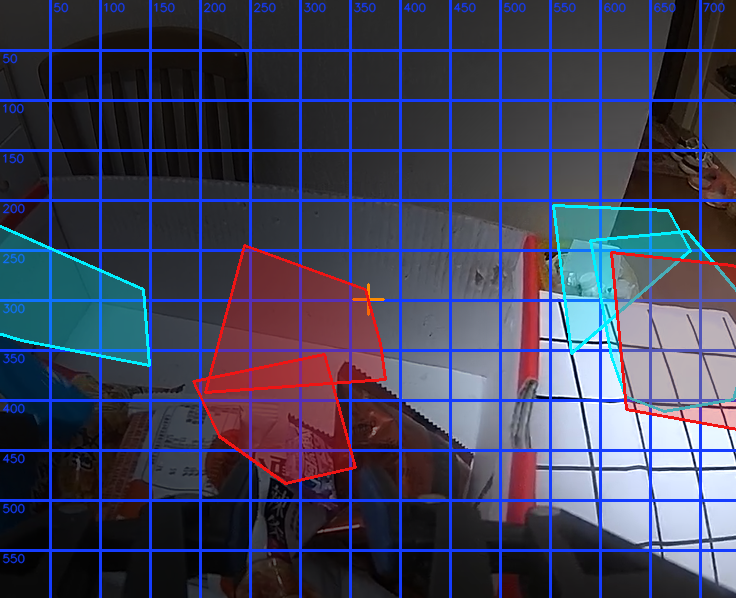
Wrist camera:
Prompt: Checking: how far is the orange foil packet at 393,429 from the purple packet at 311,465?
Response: about 3.9 centimetres

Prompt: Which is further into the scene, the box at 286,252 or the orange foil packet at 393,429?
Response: the box

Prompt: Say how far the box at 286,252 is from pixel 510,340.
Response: about 12.5 centimetres

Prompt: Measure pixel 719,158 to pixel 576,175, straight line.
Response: about 176.8 centimetres

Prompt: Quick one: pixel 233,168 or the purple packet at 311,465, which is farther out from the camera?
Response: pixel 233,168

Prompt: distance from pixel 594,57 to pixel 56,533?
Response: about 106.9 centimetres

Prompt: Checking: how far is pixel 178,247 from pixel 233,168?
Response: about 70.1 centimetres

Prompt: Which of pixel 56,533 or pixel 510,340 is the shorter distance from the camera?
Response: pixel 56,533

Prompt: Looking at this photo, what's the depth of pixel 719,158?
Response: about 215.3 centimetres

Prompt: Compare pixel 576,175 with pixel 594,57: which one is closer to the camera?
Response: pixel 594,57

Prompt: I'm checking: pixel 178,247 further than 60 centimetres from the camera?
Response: no

